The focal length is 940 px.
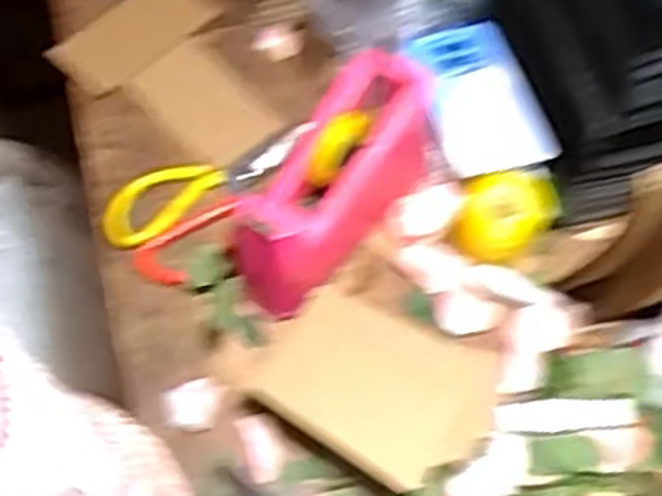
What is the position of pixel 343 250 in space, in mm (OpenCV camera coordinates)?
(9, 3, 739)

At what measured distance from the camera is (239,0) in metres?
0.894

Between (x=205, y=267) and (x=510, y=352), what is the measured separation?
9.76 inches

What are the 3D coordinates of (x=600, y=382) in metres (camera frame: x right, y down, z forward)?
(0.198, 0.100, 0.715)

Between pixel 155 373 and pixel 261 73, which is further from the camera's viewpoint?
pixel 261 73

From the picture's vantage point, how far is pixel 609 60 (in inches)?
24.99

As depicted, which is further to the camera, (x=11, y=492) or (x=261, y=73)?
(x=261, y=73)

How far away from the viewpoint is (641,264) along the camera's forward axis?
2.169 feet

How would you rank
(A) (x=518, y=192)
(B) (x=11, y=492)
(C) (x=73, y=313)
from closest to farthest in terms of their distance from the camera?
(B) (x=11, y=492), (A) (x=518, y=192), (C) (x=73, y=313)

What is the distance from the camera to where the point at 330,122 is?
0.740 meters

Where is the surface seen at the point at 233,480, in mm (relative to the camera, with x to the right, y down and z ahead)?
(-72, 173, 686)

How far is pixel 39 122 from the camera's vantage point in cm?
174.1

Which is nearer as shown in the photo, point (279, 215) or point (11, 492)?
point (11, 492)

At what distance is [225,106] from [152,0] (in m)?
0.143

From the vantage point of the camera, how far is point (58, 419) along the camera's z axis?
446mm

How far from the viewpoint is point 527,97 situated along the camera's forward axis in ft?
2.635

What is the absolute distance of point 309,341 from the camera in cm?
73.2

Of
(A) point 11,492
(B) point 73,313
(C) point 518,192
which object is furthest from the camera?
(B) point 73,313

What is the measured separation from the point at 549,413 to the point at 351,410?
0.480 ft

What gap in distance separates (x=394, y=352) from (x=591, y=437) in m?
0.154

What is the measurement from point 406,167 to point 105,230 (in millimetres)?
252

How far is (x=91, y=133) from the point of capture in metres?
0.834

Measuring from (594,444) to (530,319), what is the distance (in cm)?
10.9
